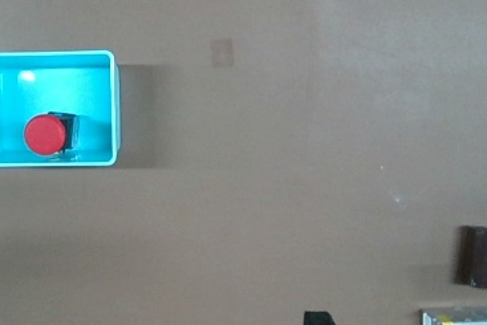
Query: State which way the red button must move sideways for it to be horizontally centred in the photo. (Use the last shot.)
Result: right
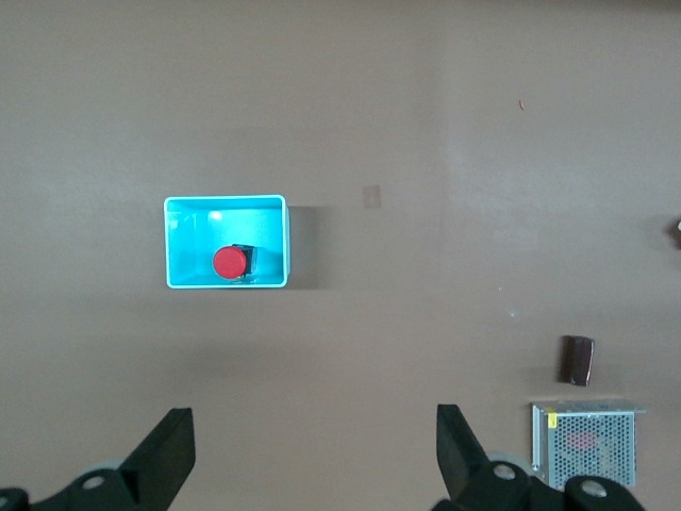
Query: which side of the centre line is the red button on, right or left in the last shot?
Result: left
